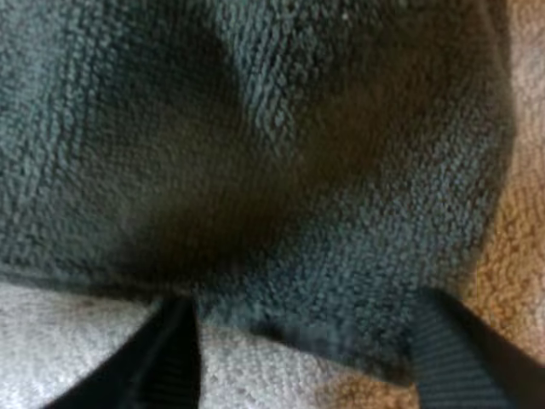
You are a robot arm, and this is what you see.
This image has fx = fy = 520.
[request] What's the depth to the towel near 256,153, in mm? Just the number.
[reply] 119
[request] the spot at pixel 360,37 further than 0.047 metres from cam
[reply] Yes.
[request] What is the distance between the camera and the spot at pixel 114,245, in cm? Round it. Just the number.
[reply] 12
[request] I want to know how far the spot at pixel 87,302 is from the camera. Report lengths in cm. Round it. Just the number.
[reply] 15
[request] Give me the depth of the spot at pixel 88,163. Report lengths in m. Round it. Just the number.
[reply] 0.11
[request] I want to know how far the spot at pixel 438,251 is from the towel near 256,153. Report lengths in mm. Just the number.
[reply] 53
